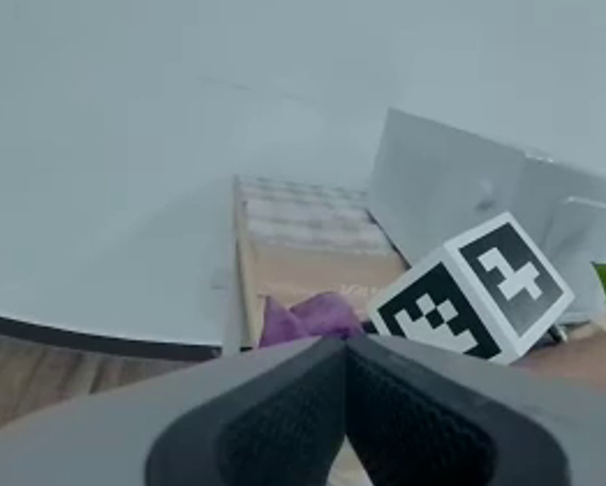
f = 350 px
Q1. Using depth, how far is the spot at <142, 151> from the spot at <163, 93>? In metres, please.
A1. 0.170

Q2. Checking: how far is the spot at <123, 322> from the spot at <232, 174>? In metres, please.
A2. 0.642

Q3. So is the spot at <533, 33> further from the camera than 2 m, would you say?
A3. No

Q4. Less than 0.4 m between the lens and the spot at <163, 93>?
A4. No

Q5. Between the spot at <181, 341> and the spot at <533, 33>, how far is it? In metres, please.
A5. 1.664

Q6. Depth comparison between the spot at <232, 174> and the spot at <123, 322>: which is farther?
A6. spot at <123, 322>

